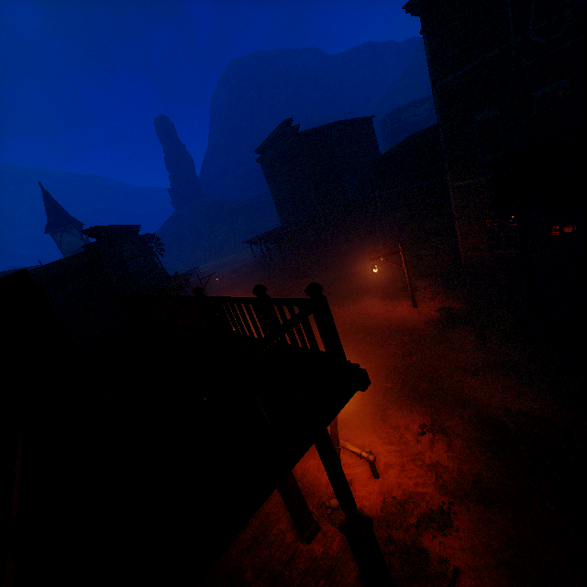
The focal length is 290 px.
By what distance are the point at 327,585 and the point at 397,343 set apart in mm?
8758

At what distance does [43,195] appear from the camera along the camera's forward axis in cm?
3997

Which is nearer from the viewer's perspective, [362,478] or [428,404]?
[362,478]

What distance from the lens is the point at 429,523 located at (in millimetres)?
5883

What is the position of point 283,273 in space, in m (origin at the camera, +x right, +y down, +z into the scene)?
(-0.99, -2.02, 30.12)

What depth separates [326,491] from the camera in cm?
736

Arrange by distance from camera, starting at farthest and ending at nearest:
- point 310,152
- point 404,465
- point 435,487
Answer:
point 310,152 > point 404,465 > point 435,487

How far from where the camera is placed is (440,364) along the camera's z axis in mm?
10188

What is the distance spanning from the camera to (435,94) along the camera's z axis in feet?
39.8

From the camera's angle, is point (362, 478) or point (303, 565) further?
point (362, 478)

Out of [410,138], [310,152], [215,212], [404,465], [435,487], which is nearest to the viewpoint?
[435,487]

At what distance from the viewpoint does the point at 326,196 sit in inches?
1045

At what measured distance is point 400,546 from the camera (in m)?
5.74

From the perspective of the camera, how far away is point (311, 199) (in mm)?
26797

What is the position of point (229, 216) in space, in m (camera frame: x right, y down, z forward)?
(-15.14, -18.18, 69.69)

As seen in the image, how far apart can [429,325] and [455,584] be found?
8992 mm

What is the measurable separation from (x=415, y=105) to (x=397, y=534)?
62.4 m

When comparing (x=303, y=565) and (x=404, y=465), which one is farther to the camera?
(x=404, y=465)

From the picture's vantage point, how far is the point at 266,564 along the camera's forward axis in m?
5.38

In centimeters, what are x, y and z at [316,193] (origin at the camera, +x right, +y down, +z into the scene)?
(208, -887, 2616)

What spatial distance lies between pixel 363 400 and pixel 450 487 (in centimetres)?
363

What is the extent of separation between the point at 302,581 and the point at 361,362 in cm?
762

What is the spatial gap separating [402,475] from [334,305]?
11.7m
